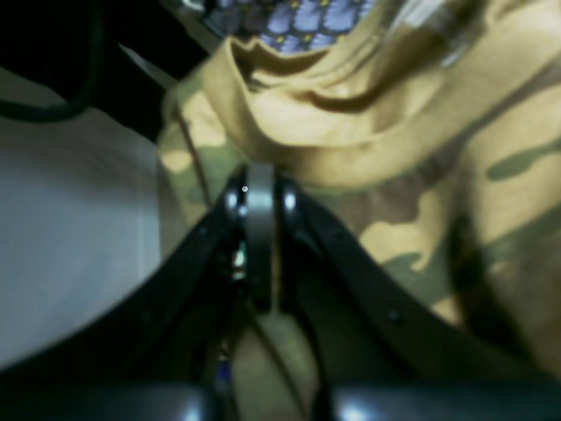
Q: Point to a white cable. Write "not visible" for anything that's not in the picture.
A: not visible
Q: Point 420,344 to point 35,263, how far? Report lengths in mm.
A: Approx. 1286 millimetres
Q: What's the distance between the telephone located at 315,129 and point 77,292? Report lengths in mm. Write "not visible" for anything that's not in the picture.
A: not visible
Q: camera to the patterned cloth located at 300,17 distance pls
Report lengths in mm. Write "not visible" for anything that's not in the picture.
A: Approx. 231 millimetres
